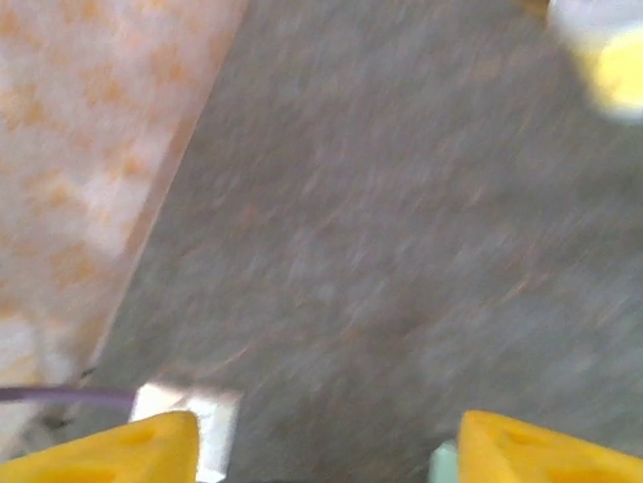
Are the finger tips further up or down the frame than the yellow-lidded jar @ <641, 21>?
down
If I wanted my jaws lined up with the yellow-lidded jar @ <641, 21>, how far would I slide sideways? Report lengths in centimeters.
right by 14.1
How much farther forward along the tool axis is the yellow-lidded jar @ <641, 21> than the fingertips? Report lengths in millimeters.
182
